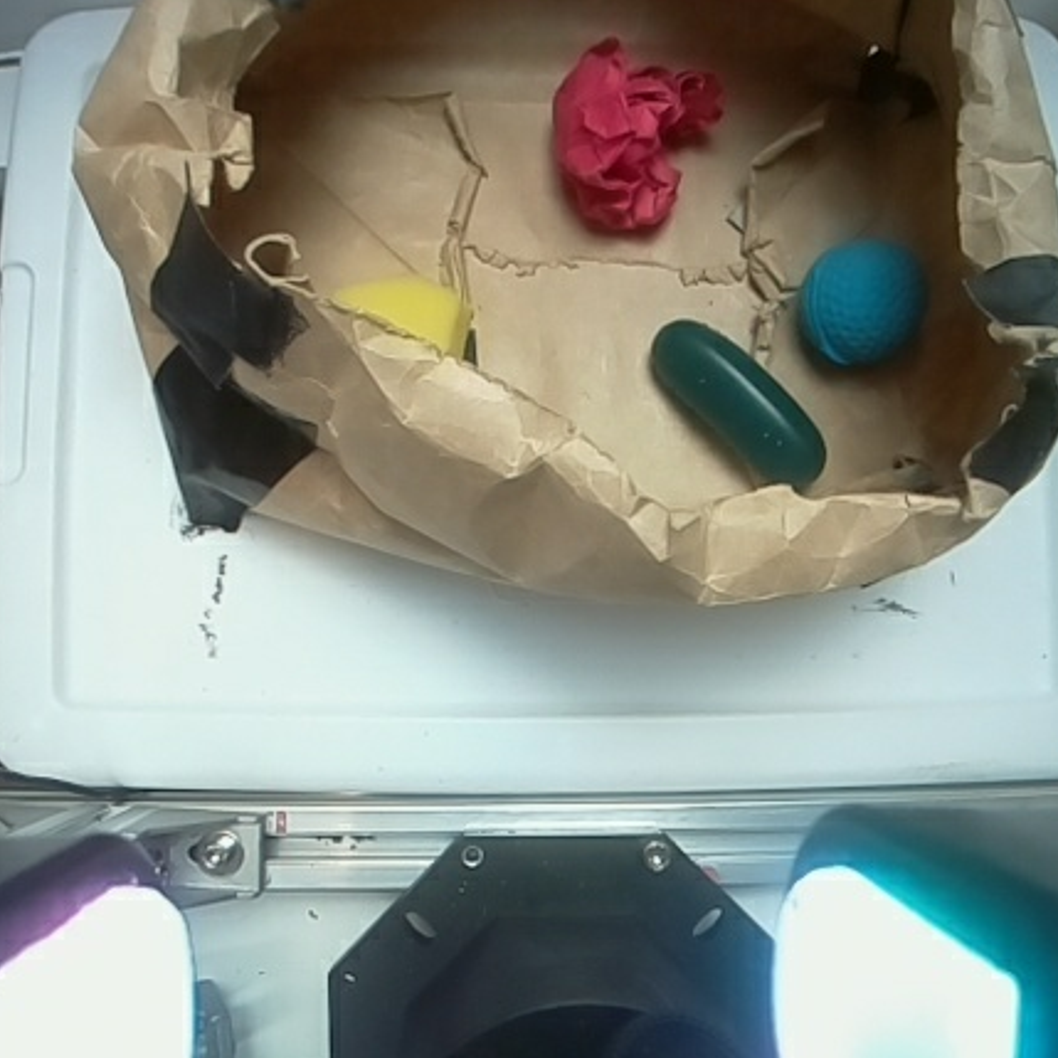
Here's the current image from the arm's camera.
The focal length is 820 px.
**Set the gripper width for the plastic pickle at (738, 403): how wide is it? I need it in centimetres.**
~2.6cm

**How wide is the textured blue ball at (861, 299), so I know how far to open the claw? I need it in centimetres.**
~3.9cm

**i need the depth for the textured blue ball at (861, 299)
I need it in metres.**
~0.257m

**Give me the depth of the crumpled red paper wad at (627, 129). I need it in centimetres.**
~25.1cm

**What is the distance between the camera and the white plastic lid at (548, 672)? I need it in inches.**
~11.2in

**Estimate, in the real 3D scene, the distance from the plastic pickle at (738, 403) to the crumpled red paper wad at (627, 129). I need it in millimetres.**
~94mm

